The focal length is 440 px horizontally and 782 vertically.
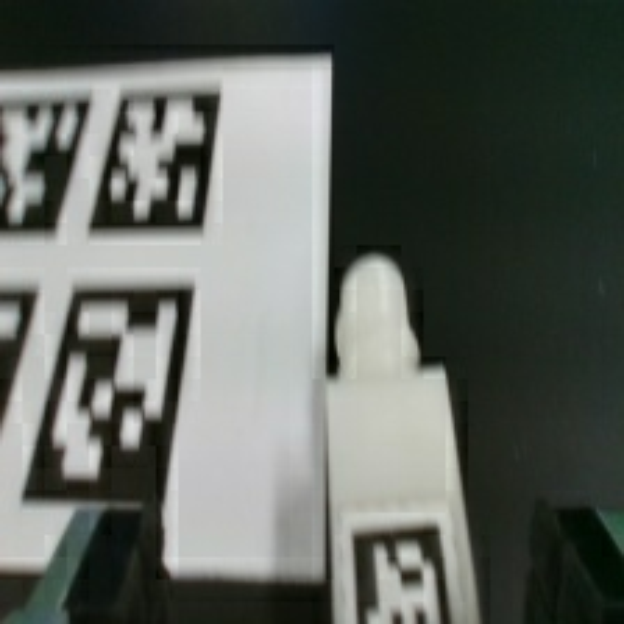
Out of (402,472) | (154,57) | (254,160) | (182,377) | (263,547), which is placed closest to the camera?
(402,472)

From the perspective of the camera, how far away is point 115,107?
200mm

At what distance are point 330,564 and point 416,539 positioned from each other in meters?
0.046

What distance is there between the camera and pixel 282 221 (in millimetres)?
173

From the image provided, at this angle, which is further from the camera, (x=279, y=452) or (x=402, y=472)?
(x=279, y=452)

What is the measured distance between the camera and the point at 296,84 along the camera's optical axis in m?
0.198

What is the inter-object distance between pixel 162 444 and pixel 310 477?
0.161 feet

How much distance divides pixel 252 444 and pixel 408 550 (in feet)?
0.221

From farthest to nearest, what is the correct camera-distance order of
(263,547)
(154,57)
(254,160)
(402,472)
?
(154,57) > (254,160) > (263,547) > (402,472)

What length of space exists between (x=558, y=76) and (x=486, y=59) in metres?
0.030

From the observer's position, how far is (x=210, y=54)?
0.209 metres

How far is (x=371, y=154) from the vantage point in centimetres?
18.2

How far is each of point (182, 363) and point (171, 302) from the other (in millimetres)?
17

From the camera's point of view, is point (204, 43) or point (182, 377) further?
point (204, 43)

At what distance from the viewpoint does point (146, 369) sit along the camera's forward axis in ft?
0.506

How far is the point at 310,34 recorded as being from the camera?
210 mm

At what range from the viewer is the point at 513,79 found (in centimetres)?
19.1

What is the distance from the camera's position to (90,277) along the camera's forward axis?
0.169 m

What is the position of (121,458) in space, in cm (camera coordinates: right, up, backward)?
(-6.3, -2.8, -14.3)

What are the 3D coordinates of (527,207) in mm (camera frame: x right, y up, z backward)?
(80, 21, -167)

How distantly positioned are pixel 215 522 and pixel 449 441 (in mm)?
74

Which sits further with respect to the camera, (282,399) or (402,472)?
(282,399)

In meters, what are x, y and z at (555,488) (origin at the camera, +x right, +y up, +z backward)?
(0.071, -0.030, -0.131)
